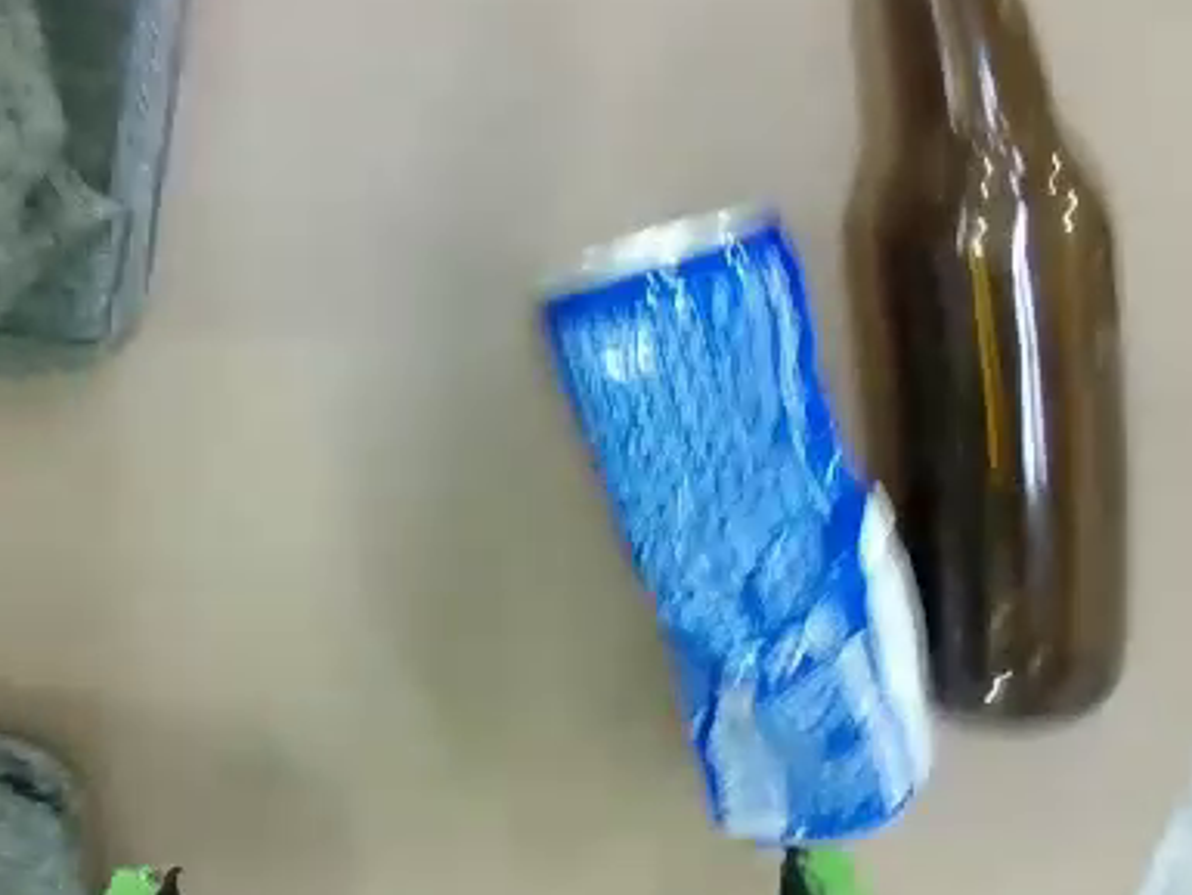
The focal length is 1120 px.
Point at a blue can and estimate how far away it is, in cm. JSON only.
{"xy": [744, 531], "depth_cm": 20.3}
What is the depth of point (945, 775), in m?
0.274
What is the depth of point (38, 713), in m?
0.254
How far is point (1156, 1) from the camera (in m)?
0.219
